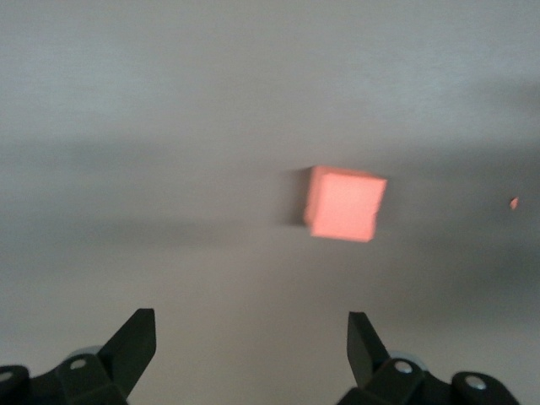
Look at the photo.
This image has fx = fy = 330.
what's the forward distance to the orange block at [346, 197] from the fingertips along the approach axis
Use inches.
I'd say 5.8 in.
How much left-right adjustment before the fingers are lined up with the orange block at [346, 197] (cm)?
It's 7.9 cm right.
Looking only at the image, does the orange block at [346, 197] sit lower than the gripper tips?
No.
